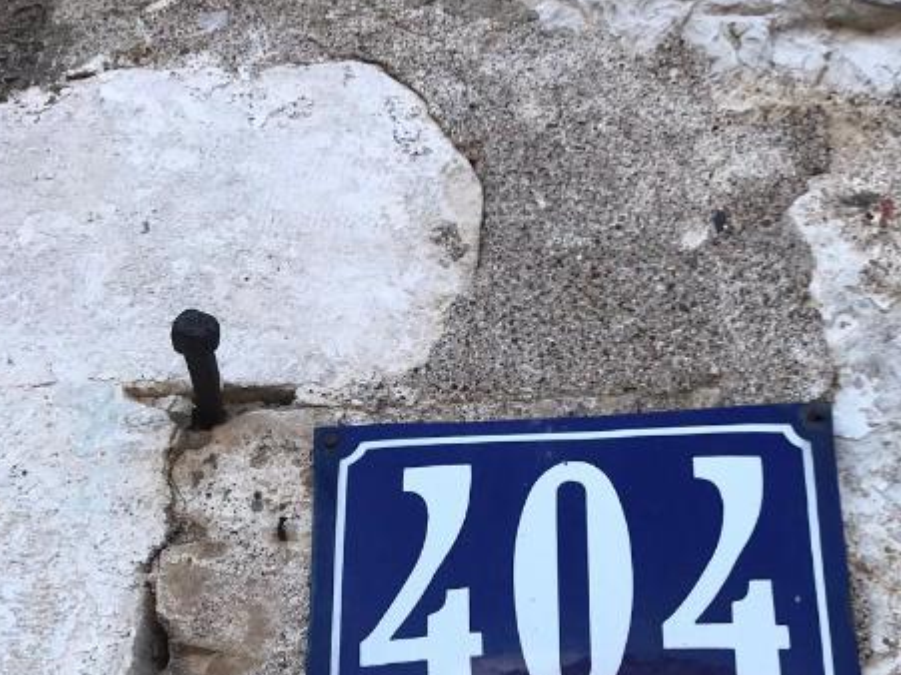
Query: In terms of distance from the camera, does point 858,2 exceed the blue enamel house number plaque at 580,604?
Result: Yep
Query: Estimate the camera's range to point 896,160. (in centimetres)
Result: 84.8
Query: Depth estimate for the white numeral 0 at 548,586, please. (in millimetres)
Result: 759
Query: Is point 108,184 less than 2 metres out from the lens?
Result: Yep
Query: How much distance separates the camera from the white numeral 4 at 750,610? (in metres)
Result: 0.756
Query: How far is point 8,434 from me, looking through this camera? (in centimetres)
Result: 81.7
